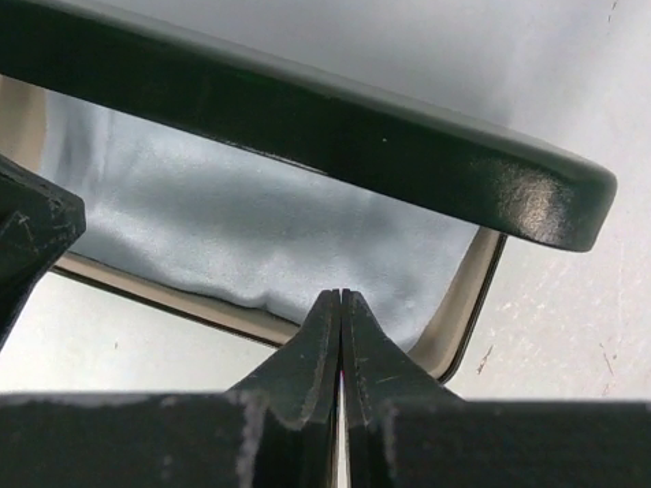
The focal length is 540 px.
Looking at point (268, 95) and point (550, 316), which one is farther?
point (550, 316)

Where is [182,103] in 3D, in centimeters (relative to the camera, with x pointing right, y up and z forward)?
(-2.4, 2.4, 9.1)

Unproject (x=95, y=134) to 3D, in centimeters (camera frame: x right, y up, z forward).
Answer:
(-7.5, 3.6, 17.6)

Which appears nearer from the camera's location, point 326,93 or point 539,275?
point 326,93

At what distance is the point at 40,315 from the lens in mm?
194

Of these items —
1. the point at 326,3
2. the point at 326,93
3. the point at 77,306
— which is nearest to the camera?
the point at 326,93

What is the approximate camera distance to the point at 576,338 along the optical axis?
0.550ft

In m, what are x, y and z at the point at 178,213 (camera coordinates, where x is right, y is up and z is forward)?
(-0.048, 0.010, 0.178)

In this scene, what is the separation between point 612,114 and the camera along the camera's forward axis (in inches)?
6.09

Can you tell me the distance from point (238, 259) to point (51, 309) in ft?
0.239

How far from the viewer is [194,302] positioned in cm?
18.0

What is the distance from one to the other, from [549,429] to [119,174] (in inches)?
6.69

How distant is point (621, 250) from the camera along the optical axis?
0.161 meters

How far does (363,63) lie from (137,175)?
3.20 inches

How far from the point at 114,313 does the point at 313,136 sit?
0.129 meters

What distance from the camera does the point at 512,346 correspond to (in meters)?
0.172

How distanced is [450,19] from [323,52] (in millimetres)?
39

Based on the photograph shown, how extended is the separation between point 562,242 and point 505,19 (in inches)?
3.50

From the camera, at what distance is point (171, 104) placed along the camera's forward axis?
0.091m

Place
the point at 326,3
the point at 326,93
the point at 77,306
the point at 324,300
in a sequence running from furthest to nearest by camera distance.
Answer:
the point at 77,306 → the point at 326,3 → the point at 324,300 → the point at 326,93

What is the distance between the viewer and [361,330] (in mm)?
111

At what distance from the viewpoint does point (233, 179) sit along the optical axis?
0.173m
